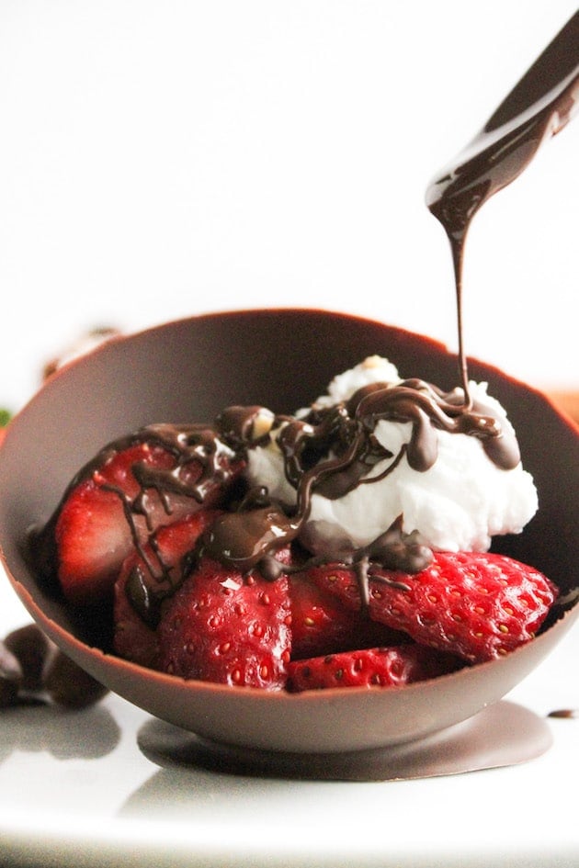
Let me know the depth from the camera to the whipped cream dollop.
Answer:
That's 10.2 inches.
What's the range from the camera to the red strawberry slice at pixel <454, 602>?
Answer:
I'd estimate 9.5 inches.
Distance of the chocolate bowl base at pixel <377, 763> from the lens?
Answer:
Approximately 9.7 inches.
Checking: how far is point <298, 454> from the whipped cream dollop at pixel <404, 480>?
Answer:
The distance is about 0.9 inches.
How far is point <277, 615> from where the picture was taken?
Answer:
9.6 inches from the camera.
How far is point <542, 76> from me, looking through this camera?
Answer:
Looks like 10.3 inches.
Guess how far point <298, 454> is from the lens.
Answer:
It's 10.6 inches away.
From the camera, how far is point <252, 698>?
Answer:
8.8 inches.
